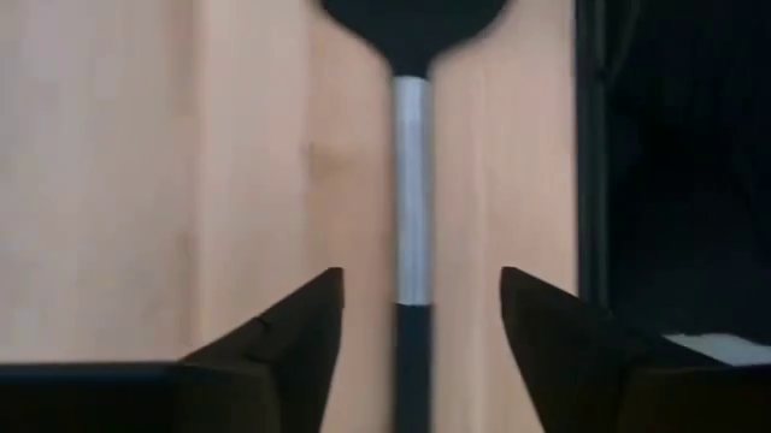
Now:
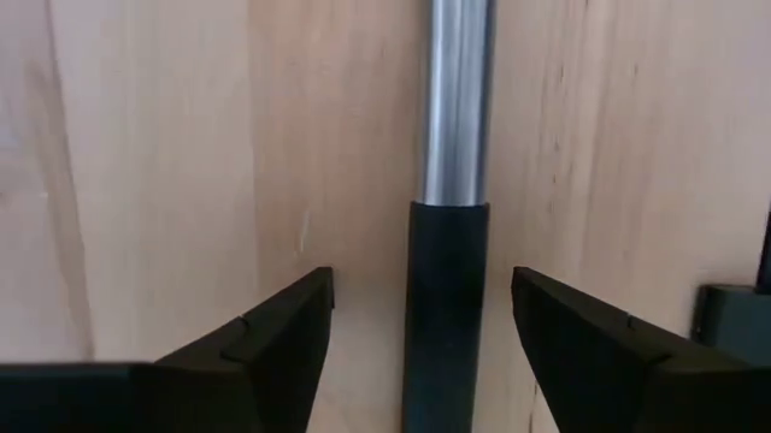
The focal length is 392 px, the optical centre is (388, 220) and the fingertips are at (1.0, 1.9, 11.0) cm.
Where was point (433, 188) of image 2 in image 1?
[403, 290]
